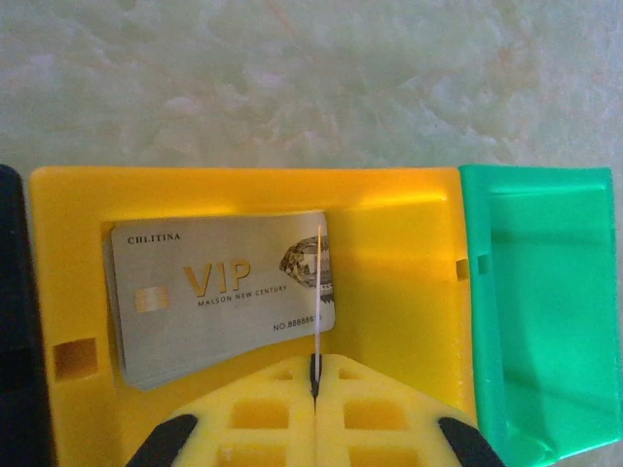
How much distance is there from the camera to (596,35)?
365 millimetres

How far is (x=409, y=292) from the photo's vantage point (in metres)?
0.15

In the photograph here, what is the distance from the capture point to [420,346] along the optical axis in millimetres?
145

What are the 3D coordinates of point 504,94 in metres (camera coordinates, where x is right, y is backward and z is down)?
(0.144, -0.282, -0.103)

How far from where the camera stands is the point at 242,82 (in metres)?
0.17

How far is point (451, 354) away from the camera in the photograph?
13.4cm

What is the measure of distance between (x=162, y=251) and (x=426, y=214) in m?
0.10

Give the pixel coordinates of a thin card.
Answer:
(319, 282)

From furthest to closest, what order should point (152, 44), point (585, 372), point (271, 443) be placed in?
1. point (585, 372)
2. point (152, 44)
3. point (271, 443)

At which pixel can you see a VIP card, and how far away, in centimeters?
(214, 292), 14.9 centimeters

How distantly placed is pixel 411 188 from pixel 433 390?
7.7 centimetres

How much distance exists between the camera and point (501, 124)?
280 mm

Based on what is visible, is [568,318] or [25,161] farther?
[568,318]

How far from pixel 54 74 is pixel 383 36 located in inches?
6.57

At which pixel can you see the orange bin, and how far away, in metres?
(389, 292), 0.155 metres

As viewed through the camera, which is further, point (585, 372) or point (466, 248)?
point (585, 372)

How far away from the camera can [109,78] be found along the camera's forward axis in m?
0.14

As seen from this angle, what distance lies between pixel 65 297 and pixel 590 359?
246mm

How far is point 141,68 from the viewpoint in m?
0.15

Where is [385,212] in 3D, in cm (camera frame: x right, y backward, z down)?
(2.9, -14.9, -0.8)
